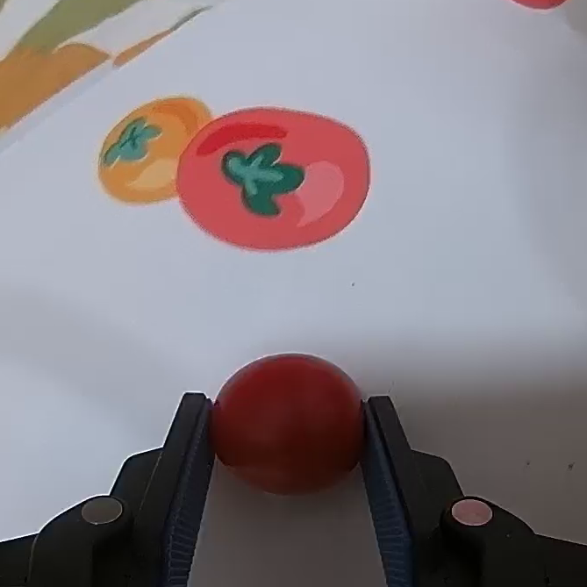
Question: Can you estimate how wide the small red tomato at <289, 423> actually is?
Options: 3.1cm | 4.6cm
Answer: 3.1cm

